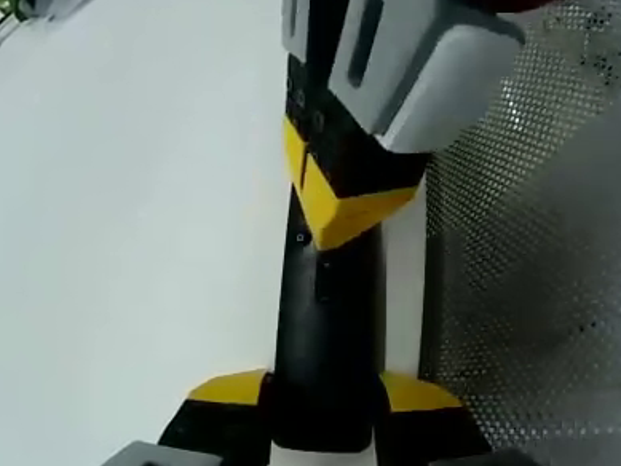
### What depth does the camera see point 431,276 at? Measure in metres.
0.141 metres

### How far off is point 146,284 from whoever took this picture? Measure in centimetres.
14.3 centimetres

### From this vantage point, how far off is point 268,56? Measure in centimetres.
20.6 centimetres

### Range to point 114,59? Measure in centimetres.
22.5 centimetres

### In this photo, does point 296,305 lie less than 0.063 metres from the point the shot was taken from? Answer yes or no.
No

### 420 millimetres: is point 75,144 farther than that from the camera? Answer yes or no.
No

